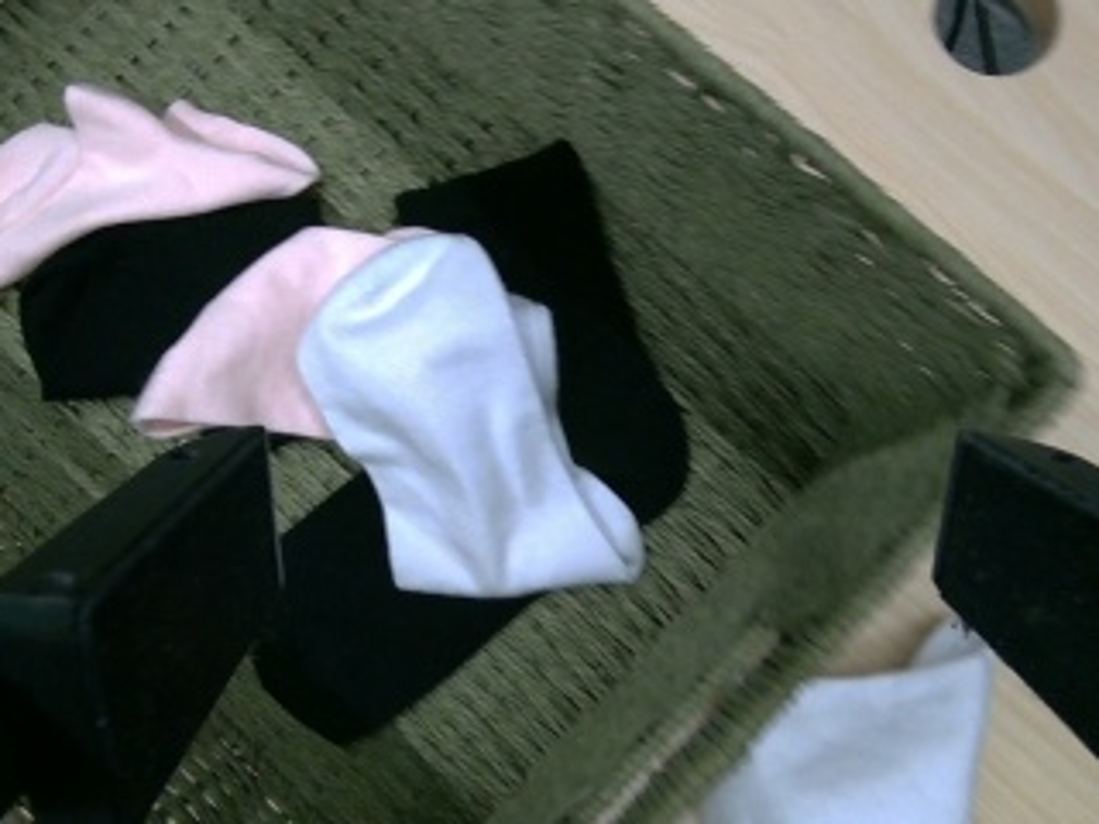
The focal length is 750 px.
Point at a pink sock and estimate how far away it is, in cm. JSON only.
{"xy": [132, 166], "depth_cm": 28.4}
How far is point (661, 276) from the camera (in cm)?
29.1
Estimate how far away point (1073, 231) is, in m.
0.289
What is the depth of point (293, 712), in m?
0.281
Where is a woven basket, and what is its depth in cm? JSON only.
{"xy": [839, 341], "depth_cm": 24.0}
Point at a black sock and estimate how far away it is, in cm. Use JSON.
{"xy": [121, 290], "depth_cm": 28.8}
